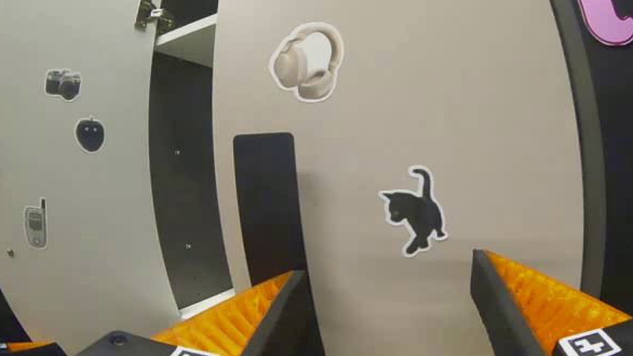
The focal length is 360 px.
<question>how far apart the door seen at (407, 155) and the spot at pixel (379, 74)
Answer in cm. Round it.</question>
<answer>approx. 7cm</answer>
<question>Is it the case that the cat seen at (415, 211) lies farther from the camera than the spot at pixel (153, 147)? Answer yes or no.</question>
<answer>no</answer>
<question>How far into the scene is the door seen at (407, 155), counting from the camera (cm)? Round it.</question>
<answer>approx. 24cm</answer>
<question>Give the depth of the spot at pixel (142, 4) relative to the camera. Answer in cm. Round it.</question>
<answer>approx. 39cm</answer>
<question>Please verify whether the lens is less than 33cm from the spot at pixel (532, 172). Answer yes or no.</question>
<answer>yes</answer>
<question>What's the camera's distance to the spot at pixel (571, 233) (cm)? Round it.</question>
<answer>approx. 20cm</answer>
